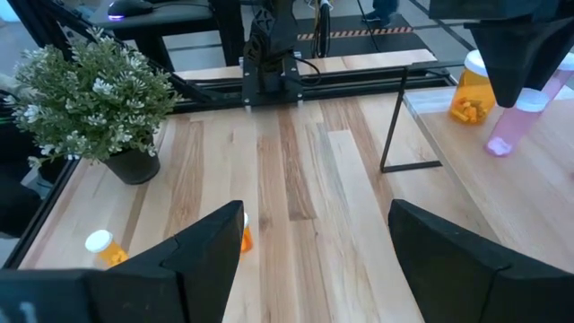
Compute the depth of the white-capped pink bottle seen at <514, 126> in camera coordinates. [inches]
10.0 in
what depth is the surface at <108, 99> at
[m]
0.344 m
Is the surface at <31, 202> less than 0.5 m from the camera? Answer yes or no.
no
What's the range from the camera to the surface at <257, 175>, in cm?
47.5 cm
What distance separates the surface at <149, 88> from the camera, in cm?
39.0 cm
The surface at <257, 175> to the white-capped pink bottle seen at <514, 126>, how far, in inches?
13.3 in
